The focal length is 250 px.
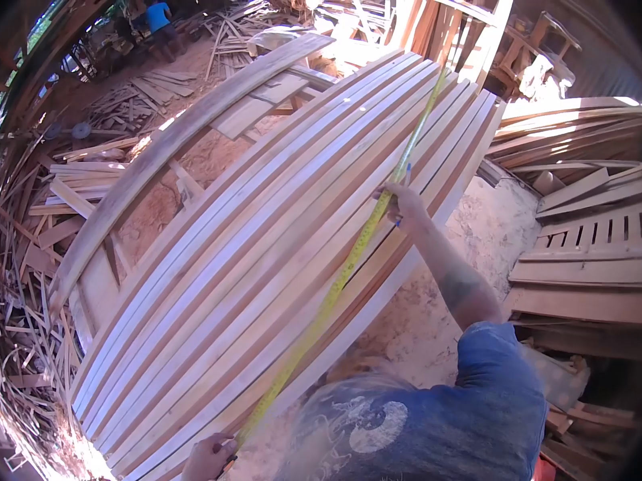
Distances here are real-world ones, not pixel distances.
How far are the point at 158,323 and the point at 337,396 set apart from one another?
0.49 meters

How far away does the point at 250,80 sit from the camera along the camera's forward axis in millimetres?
950

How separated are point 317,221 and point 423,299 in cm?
103.6

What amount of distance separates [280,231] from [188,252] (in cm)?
25.3

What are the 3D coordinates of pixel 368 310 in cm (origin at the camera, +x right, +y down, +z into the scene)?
(10.0, 14.5, 49.5)

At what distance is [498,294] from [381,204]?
143.7 centimetres

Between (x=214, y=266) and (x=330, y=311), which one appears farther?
(x=214, y=266)

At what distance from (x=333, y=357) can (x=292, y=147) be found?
556 mm

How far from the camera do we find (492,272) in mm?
1366

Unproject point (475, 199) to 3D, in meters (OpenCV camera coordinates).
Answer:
(1.148, -0.311, 1.560)

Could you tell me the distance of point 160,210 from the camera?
5.618 ft

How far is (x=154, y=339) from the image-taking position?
506 mm

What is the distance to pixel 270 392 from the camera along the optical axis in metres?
0.38

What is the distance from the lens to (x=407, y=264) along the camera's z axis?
507 mm

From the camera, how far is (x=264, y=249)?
0.56m

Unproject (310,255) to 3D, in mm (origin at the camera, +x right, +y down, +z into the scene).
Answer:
(-23, 33, 545)

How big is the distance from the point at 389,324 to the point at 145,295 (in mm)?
1246

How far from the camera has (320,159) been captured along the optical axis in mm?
636

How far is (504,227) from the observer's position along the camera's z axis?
1.47 meters
